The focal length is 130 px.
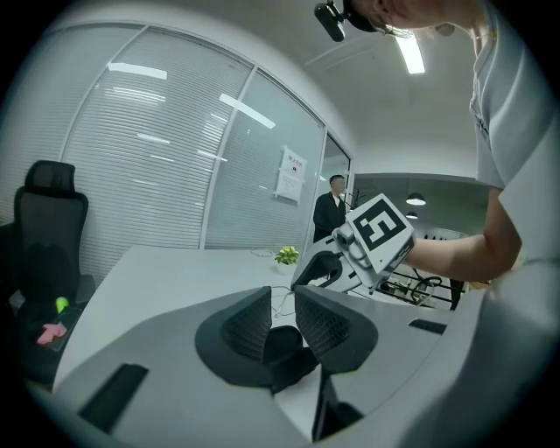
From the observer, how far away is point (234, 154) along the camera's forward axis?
2.784 ft

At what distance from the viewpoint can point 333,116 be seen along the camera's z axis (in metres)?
1.520

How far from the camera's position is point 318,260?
21.8 centimetres

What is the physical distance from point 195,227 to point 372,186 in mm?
3085

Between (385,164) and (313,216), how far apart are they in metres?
1.641

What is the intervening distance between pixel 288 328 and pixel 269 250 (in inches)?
34.11

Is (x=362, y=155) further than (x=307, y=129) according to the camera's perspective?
Yes

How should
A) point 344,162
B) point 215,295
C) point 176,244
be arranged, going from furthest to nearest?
point 344,162
point 176,244
point 215,295

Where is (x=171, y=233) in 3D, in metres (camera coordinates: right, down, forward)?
(-0.670, 0.060, 0.675)

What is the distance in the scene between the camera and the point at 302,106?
1.142 metres

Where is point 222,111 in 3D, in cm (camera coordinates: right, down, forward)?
(-40.8, -78.5, 71.5)

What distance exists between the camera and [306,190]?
1380 millimetres

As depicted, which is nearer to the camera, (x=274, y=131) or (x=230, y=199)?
(x=230, y=199)

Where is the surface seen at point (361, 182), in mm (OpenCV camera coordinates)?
(1638, -834, 2375)

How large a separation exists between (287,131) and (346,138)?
1.351 meters

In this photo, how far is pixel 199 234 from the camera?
2.602 ft

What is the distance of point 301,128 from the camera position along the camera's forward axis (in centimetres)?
118.9

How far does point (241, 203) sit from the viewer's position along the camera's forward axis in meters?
0.959

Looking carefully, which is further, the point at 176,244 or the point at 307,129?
the point at 307,129

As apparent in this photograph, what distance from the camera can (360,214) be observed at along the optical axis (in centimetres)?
16.4

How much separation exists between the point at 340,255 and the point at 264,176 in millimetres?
972

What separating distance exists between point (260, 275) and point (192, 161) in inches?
31.01

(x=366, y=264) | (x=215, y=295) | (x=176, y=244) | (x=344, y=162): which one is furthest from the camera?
(x=344, y=162)
